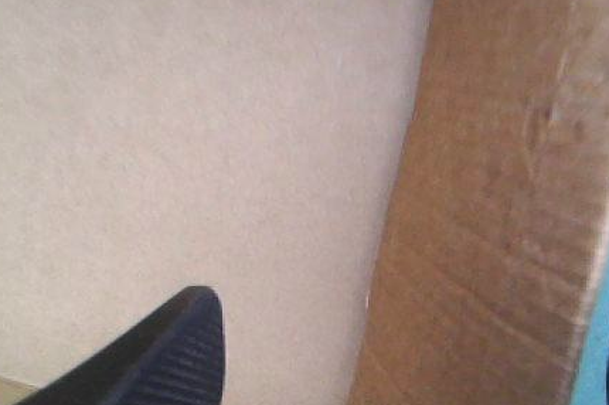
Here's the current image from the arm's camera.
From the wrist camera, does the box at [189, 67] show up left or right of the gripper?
Left.
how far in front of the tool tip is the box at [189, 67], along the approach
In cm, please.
13.2 cm.
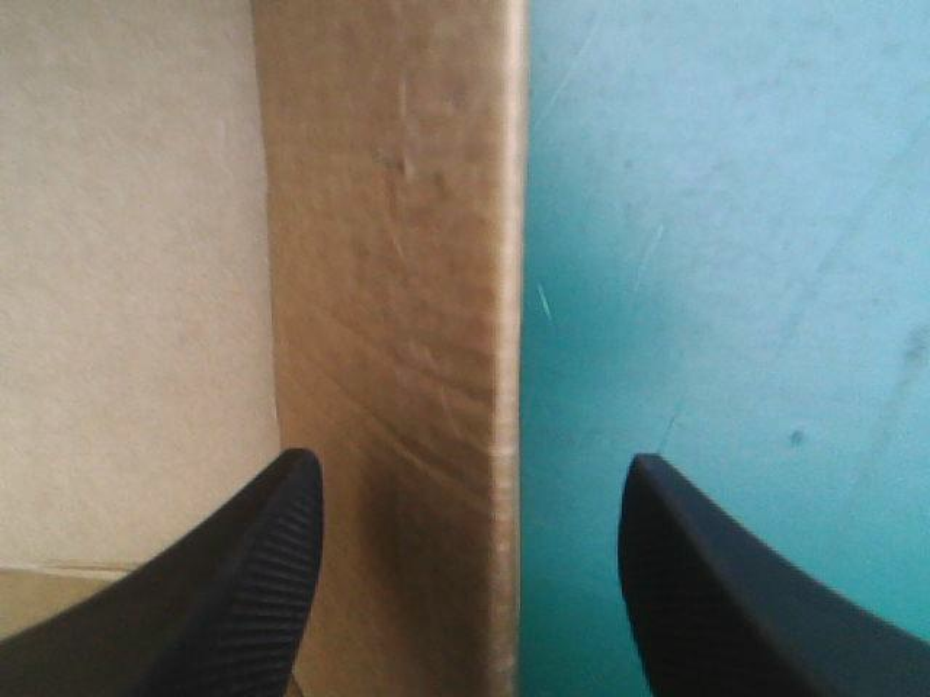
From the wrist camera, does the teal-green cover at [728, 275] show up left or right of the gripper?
Right.
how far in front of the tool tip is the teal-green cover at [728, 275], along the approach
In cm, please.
7.6 cm.
